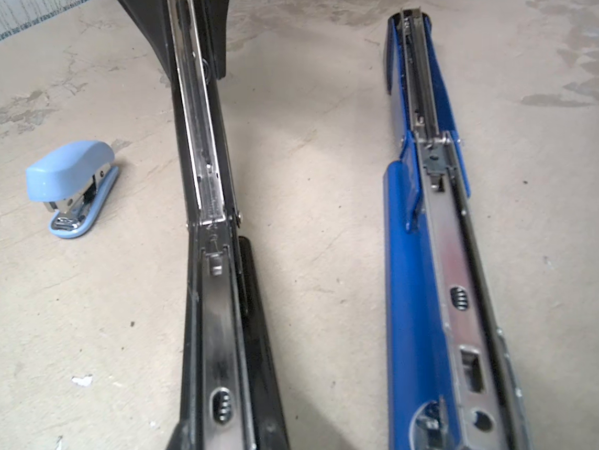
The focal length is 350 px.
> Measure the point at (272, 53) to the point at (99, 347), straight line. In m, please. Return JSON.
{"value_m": 0.271}
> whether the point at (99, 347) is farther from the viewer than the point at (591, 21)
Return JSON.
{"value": false}
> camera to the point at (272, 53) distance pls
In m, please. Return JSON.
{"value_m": 0.323}
